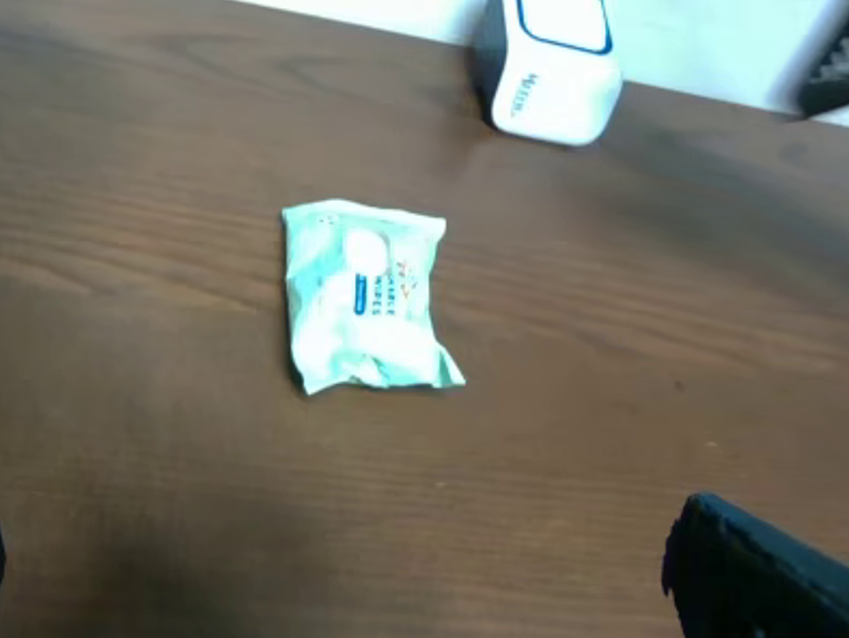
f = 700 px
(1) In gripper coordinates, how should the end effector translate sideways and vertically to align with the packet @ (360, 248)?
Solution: right 1.4cm, then down 5.2cm
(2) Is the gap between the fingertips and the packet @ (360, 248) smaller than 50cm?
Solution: yes
